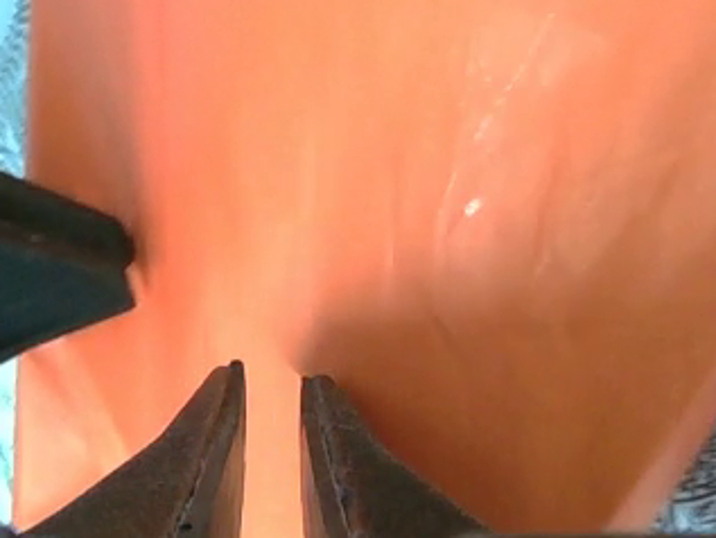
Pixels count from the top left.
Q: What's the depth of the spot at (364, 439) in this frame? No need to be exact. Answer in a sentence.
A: The spot at (364, 439) sits about 4 inches away.
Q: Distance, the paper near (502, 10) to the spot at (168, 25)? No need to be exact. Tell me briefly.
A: Roughly 3 inches in a straight line.
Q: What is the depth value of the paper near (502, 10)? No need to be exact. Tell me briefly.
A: Close to 5 inches.
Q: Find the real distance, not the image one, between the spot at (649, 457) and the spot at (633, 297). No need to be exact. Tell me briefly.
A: Approximately 1 inch.
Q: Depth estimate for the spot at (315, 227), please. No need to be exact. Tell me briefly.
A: Roughly 6 inches from the viewpoint.
